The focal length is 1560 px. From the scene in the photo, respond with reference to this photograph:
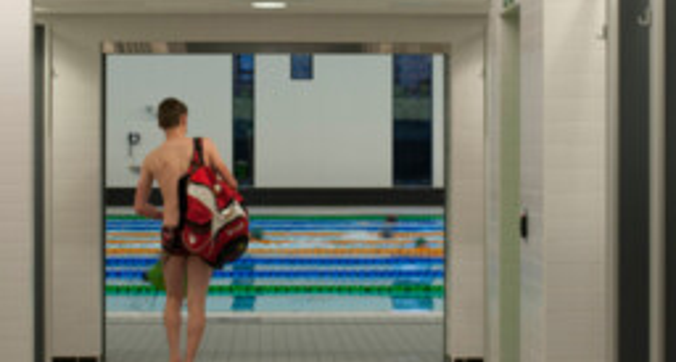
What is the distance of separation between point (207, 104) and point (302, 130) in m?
1.40

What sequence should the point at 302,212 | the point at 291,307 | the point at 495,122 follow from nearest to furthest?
1. the point at 495,122
2. the point at 291,307
3. the point at 302,212

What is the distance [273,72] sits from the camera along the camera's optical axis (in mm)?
22166

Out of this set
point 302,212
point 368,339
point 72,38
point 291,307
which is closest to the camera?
point 72,38

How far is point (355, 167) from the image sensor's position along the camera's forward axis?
72.8 ft

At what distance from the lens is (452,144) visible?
33.8ft

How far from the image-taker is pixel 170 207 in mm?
9953

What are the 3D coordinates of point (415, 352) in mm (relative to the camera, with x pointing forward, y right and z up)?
(11340, 560, -1238)

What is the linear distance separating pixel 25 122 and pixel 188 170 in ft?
5.41

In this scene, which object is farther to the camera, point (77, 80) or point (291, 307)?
point (291, 307)

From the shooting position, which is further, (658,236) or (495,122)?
(495,122)

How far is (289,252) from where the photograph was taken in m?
19.6

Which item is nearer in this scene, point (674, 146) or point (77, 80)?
point (674, 146)

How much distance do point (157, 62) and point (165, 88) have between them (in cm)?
56

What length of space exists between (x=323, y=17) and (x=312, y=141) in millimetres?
11906

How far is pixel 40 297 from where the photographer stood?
1015 centimetres

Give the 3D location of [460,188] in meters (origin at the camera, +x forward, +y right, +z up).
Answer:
(10.28, 0.80, -0.05)

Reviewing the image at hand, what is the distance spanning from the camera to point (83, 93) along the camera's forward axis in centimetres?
1031

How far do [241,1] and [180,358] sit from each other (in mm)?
2677

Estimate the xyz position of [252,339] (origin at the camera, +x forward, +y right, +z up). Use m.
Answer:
(12.12, -0.67, -1.23)

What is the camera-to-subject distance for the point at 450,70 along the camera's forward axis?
10.4m

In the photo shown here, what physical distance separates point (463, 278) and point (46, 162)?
282 centimetres

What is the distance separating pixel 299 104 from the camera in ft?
72.6
